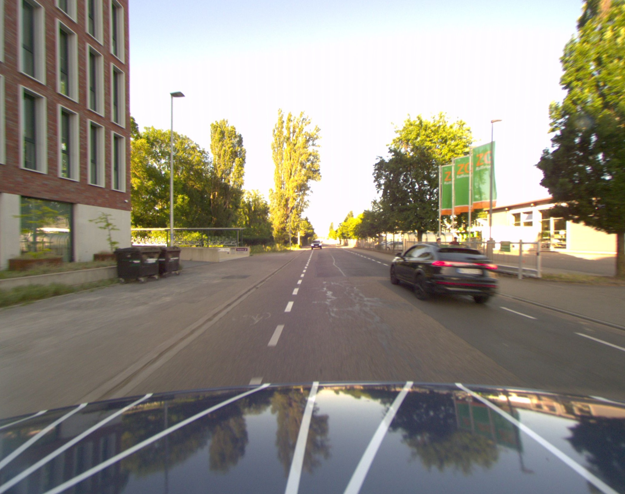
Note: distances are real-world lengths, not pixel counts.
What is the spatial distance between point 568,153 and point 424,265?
30.0ft

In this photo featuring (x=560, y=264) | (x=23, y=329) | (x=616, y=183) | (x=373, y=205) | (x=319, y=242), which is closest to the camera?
(x=23, y=329)

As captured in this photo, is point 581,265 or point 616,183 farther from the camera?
point 581,265

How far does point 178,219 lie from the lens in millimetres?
43687

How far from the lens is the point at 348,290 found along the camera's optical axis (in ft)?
29.4

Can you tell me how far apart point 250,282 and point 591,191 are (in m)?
13.9

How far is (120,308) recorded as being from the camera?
700 centimetres

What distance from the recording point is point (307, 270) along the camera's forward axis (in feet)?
50.1

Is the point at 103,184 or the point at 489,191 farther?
the point at 489,191

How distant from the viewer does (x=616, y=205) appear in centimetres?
1030

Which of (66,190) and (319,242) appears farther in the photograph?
(319,242)

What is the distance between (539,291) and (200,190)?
66.6m

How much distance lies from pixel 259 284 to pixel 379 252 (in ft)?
76.1

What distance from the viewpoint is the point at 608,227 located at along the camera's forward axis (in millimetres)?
11379

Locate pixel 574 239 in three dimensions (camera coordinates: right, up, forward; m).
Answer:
(29.76, 0.81, 31.09)

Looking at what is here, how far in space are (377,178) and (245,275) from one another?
14.9 metres

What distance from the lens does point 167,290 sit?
945 centimetres

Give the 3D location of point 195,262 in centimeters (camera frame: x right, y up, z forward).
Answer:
(-861, -118, 2061)

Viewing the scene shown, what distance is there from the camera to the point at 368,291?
28.7 ft

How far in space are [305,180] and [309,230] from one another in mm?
21517

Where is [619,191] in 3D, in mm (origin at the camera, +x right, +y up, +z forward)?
(11323, 2037, 10036)

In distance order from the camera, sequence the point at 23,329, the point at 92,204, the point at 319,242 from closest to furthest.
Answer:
1. the point at 23,329
2. the point at 92,204
3. the point at 319,242

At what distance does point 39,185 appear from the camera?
34.7 ft
